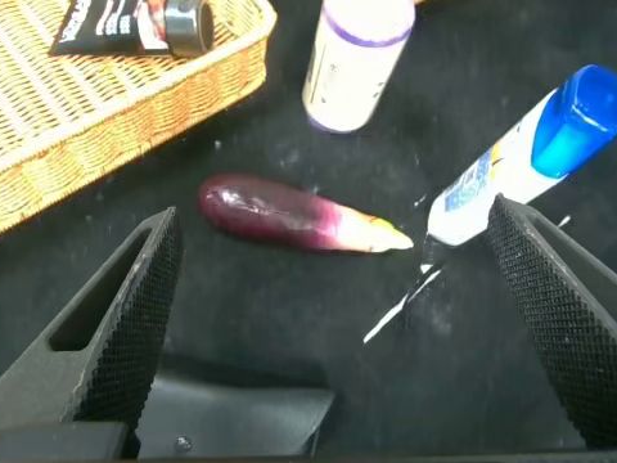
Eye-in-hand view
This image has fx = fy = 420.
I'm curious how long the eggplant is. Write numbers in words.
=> seventeen centimetres
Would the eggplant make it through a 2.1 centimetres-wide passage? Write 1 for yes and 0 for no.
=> 0
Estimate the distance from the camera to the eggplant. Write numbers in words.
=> thirty centimetres
